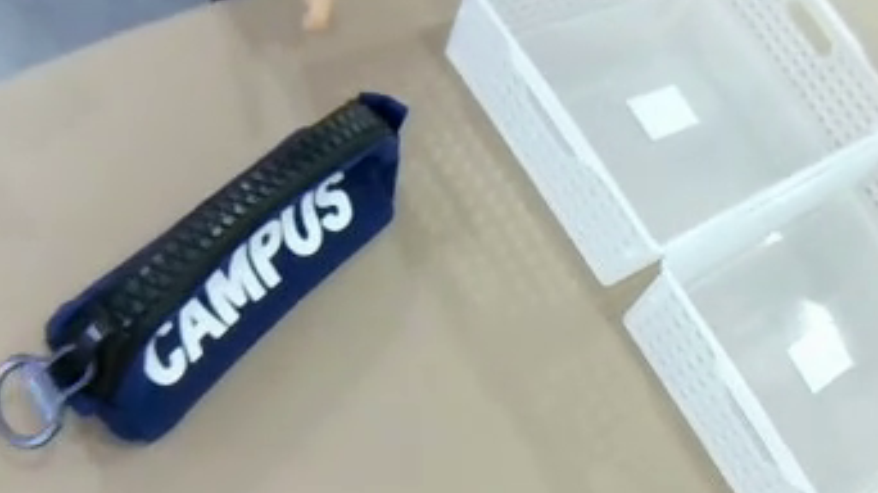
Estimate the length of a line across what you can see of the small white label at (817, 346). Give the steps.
True size ≈ 4.5 cm
Endpoints: (801, 321), (835, 375)
Size in pixels = sqrt((835 - 801)^2 + (375 - 321)^2) = 64 px
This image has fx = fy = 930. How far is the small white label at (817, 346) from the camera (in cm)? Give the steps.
Distance from the camera = focal length * true size / size in pixels = 930 * 4.5 / 64 = 65.4 cm
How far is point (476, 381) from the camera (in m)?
0.521
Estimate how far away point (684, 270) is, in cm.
56.4
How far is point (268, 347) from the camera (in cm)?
47.9
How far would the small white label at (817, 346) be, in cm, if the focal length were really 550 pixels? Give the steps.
Distance from the camera = focal length * true size / size in pixels = 550 * 4.5 / 64 = 38.7 cm
